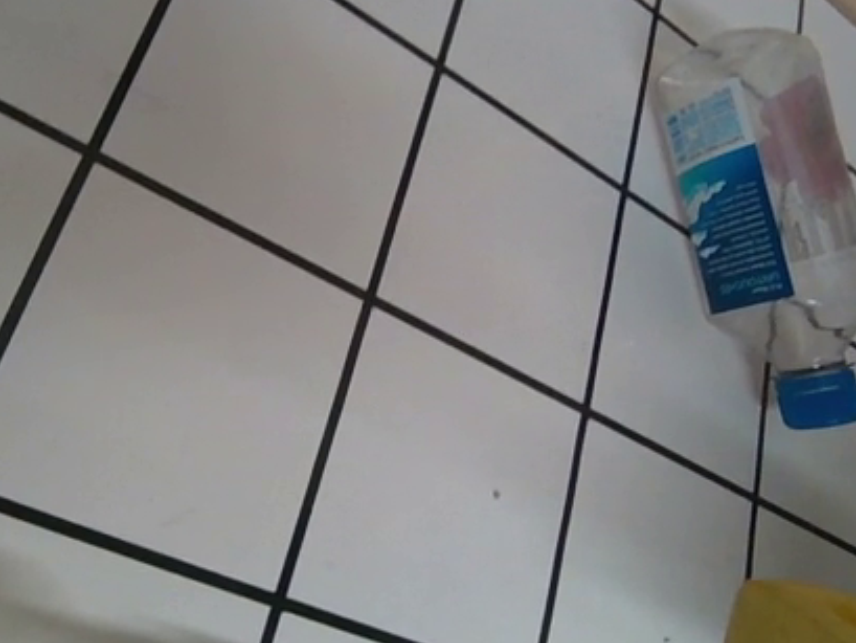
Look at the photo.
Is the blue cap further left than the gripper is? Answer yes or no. no
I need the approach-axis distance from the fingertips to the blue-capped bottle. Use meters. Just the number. 0.225
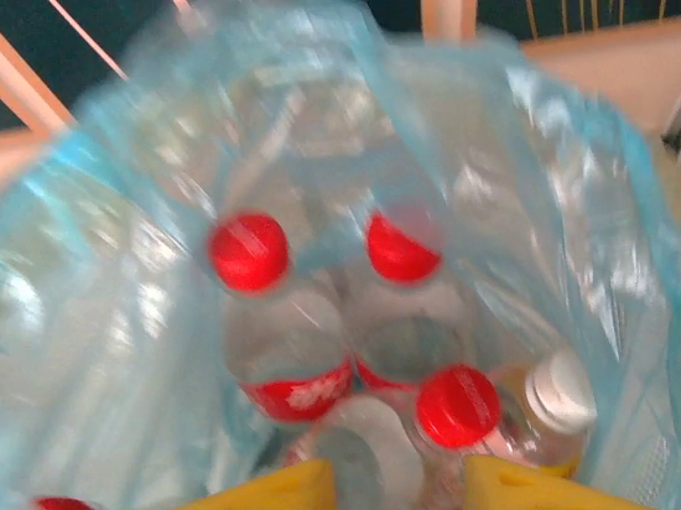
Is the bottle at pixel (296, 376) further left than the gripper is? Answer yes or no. yes
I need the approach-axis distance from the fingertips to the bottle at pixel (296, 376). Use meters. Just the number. 0.129
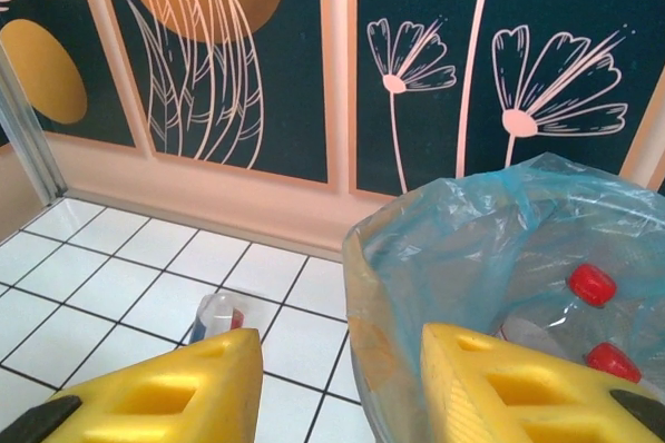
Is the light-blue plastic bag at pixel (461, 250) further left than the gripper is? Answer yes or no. no
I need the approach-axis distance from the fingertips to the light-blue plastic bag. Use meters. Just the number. 0.193
